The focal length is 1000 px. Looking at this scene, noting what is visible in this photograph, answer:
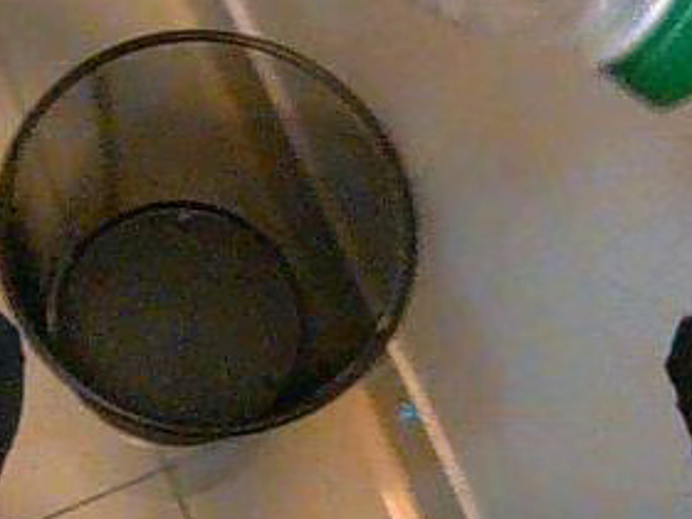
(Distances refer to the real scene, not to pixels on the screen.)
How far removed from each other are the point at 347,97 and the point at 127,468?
317mm

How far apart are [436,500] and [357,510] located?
0.060 m

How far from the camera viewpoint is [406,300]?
67.7 cm

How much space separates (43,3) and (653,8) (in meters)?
0.703

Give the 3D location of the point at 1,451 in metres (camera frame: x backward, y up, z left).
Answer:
(-0.091, -0.018, 0.032)

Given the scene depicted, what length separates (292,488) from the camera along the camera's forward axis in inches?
30.21

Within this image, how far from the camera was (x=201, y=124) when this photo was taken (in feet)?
2.598

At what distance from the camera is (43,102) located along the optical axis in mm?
669

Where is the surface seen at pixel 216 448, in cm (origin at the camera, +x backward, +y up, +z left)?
(-76.4, -14.4, 10.1)

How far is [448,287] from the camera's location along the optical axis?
0.648 metres

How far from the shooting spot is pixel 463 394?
0.680 meters

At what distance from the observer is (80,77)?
0.679 m

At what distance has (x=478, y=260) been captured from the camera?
1.949 ft

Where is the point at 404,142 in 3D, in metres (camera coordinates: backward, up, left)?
(-0.633, 0.072, -0.033)

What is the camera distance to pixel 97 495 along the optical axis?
2.411ft
